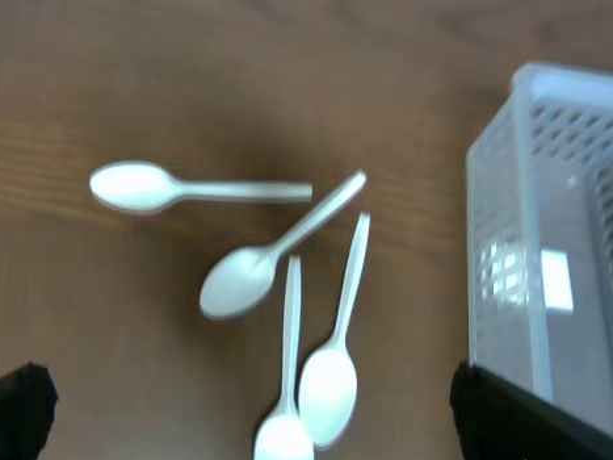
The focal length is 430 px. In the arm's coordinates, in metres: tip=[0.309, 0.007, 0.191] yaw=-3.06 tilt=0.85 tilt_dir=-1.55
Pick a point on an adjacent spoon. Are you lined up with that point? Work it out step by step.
Adjacent spoon: pixel (273, 446)
Going straight down, the gripper lands at: (225, 405)
Gap right in the picture ~ 0.031 m
Gap up in the picture ~ -0.024 m
Picture right, in the arm's axes = (cos(yaw), sin(yaw)) = (cos(-3.06), sin(-3.06)) = (-0.997, -0.082)
Picture up, in the arm's axes = (-sin(yaw), cos(yaw)) = (0.082, -0.997)
Move = gap right * picture right + gap up * picture up = 0.031 * (-0.997, -0.082) + (-0.024) * (0.082, -0.997) = (-0.033, 0.021) m
New position = tip + move = (0.309, 0.007) + (-0.033, 0.021) = (0.276, 0.028) m
Distance to move = sqrt((-0.033)**2 + 0.021**2) = 0.039 m
Lined up (within 0.02 m)? 0.039 >= 0.02, so no
